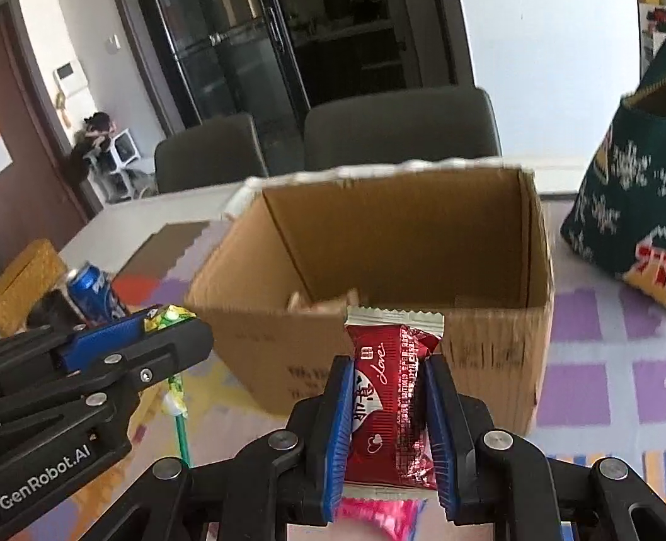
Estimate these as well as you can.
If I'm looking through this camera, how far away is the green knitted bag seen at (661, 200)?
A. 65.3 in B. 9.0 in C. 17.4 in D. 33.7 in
B. 9.0 in
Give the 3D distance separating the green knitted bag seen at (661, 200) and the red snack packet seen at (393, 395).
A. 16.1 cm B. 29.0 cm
B. 29.0 cm
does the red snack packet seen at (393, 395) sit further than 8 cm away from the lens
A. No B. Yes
B. Yes
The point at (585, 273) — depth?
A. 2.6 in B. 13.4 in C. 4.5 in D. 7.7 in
B. 13.4 in
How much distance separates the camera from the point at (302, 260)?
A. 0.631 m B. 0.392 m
B. 0.392 m
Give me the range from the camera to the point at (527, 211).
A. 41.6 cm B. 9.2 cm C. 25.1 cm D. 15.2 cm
C. 25.1 cm
